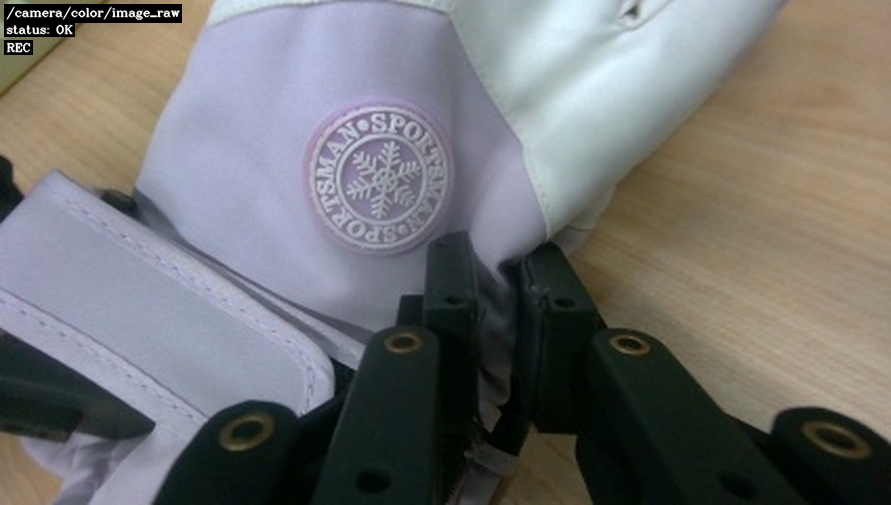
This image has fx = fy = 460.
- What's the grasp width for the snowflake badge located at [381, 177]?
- ~2.8 centimeters
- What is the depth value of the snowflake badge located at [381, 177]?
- ~8.9 centimeters
